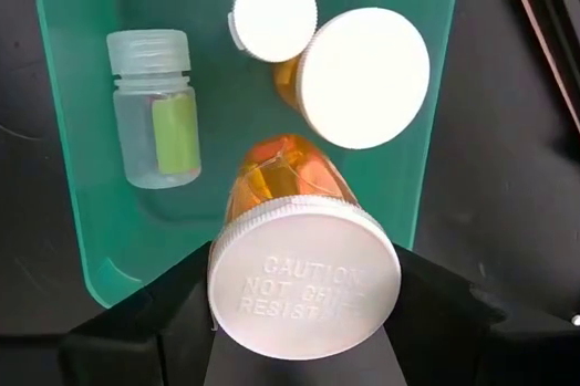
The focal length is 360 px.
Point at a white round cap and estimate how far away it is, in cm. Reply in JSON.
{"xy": [304, 281], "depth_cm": 8.4}
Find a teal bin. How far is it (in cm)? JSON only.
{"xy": [142, 227], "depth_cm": 19.3}
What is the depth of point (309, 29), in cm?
12.4
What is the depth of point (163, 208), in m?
0.199
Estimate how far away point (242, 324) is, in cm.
8.7
